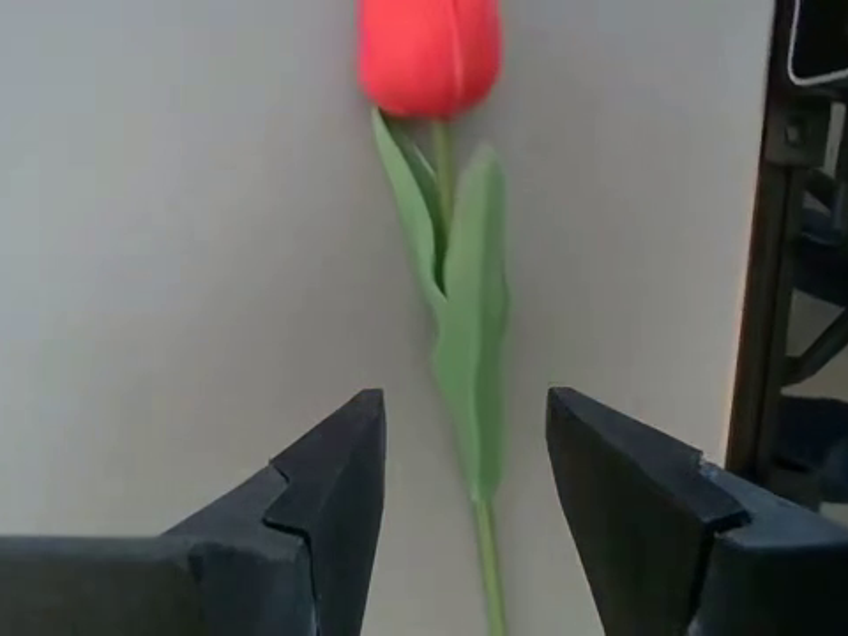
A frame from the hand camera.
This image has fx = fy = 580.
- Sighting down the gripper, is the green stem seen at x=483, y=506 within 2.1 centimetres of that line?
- no
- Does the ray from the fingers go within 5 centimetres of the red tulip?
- no
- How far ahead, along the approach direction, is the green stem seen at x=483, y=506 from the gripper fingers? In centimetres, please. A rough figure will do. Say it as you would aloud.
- four centimetres
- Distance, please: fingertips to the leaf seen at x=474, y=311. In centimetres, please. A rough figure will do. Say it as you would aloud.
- four centimetres
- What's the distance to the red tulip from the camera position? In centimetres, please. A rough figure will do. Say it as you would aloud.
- twelve centimetres
